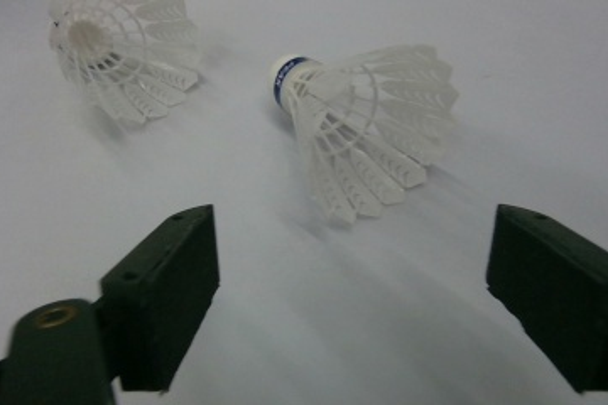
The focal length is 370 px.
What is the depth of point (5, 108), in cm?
18.6
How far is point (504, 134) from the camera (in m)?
0.17
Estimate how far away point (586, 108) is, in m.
0.17
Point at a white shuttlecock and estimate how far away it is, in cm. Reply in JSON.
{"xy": [102, 54], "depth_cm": 19.9}
